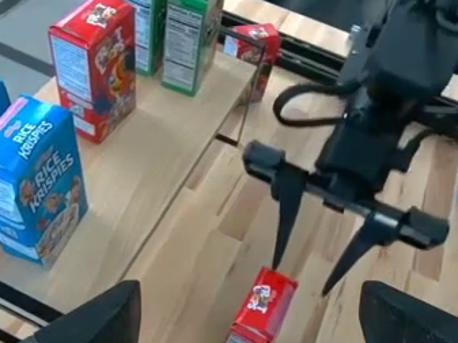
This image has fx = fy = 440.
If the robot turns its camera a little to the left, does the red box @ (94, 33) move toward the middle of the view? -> yes
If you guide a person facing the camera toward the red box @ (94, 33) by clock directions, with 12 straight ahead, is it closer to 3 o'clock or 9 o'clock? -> 3 o'clock
